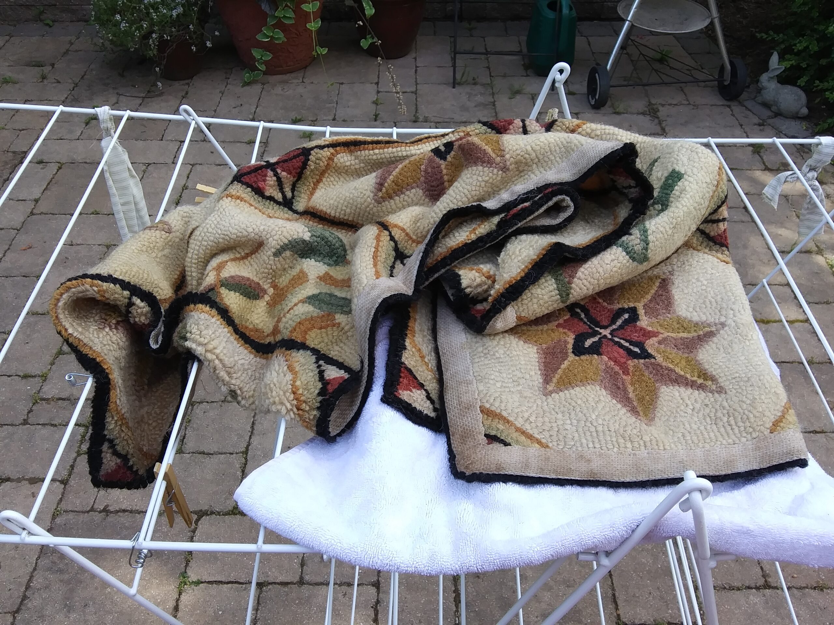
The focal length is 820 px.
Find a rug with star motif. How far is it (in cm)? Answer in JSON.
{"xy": [471, 289], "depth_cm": 96.0}
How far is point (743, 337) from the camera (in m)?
0.962
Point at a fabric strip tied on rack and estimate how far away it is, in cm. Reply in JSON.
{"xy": [122, 182], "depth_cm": 122.8}
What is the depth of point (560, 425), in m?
0.890
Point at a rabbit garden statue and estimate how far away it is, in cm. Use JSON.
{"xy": [781, 92], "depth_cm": 262.2}
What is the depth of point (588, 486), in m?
0.852
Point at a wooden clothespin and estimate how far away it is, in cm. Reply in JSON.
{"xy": [173, 497], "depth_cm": 95.5}
